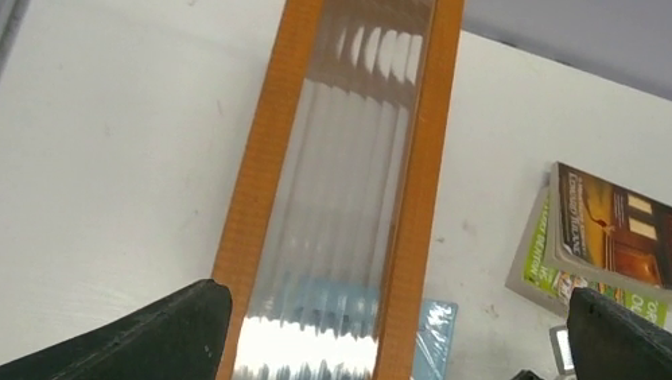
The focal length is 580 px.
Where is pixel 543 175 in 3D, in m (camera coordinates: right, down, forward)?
(0.256, -0.018, 0.694)

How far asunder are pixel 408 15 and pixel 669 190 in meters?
0.559

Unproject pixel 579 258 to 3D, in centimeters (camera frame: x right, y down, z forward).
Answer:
(26.6, 7.4, 60.3)

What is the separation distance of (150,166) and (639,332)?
55.1 cm

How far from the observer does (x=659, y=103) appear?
0.779 metres

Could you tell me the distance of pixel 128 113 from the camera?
0.609m

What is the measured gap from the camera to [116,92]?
24.20 inches

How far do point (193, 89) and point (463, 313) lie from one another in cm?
36.8

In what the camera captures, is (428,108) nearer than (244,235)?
No

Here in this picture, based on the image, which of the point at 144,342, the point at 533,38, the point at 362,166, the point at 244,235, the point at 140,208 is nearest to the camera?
the point at 144,342

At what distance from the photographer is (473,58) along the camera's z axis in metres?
0.729

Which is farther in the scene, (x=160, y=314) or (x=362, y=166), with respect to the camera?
(x=362, y=166)

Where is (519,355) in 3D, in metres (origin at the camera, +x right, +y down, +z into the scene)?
(0.201, 0.181, 0.609)

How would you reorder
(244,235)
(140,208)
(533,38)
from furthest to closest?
(533,38)
(140,208)
(244,235)

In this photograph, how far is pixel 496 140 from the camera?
0.695 m

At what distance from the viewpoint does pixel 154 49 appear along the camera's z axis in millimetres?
640

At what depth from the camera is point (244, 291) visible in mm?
282

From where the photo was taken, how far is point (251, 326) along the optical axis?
28.1 cm

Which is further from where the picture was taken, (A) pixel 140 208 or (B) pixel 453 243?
(B) pixel 453 243

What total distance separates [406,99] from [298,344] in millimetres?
153

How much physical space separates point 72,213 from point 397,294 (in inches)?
15.05

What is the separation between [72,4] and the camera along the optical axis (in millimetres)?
637

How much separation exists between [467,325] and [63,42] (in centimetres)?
49.8
